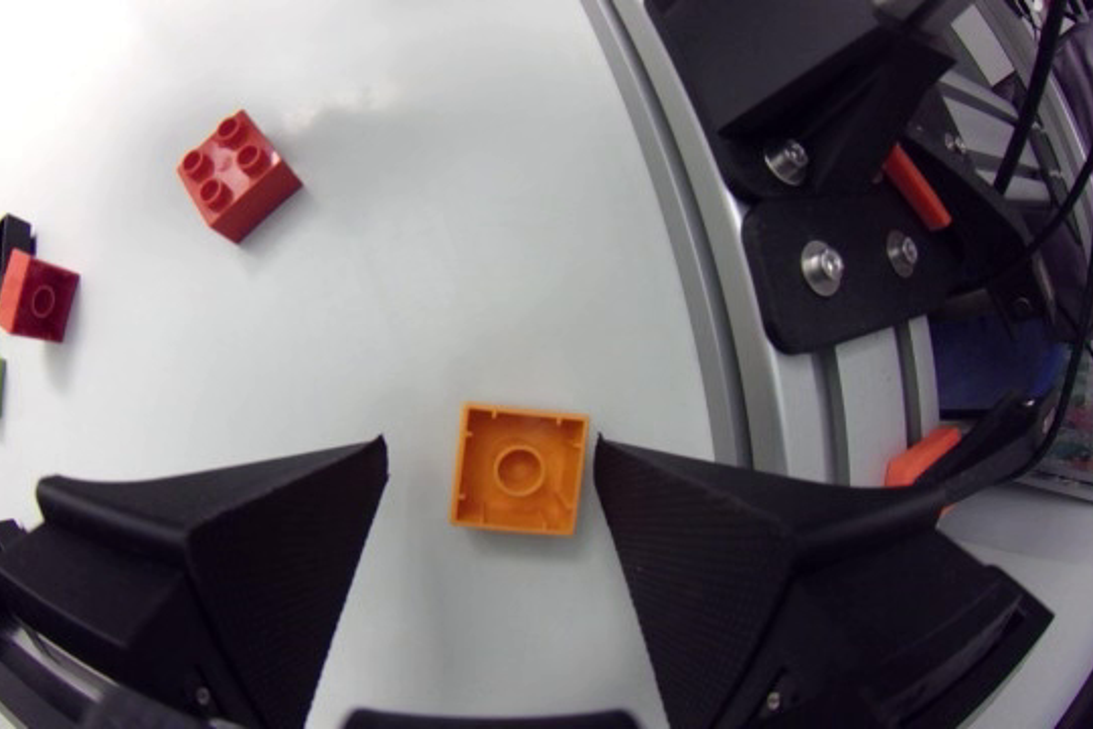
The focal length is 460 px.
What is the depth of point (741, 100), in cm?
8.8
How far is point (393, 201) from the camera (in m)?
0.142
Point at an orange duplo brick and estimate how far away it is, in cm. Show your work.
Position in the image: (519, 466)
Endpoints: (456, 462), (580, 477)
Size in the image = sqrt((580 - 456)^2 + (477 - 462)^2) = 125 px
Real size ≈ 3.2 cm
Depth = focal length * real size / size in the image = 460 * 3.2 / 125 = 11.8 cm
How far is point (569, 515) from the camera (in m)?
0.109
